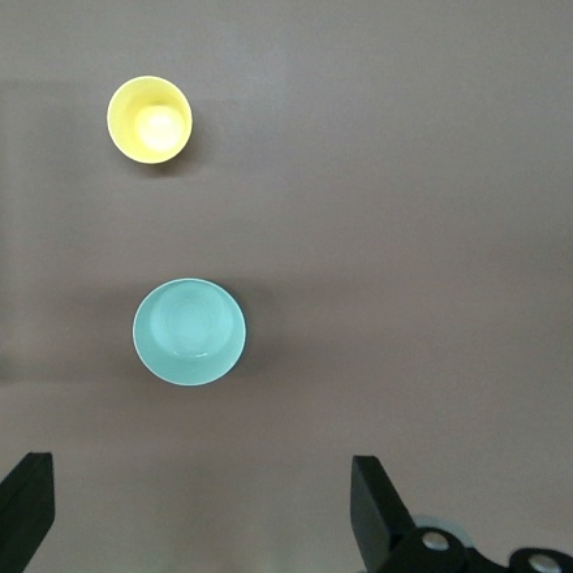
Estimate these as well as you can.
- Which side should the pale green bowl @ column 189, row 332 be moved toward, right or left in this photo, to come in line with the gripper?
- Right
- To keep away from the yellow cup @ column 150, row 120, should the gripper head left or head right?
- Right
- Looking from the yellow cup @ column 150, row 120 in the image, is the pale green bowl @ column 189, row 332 up or down?
- Down
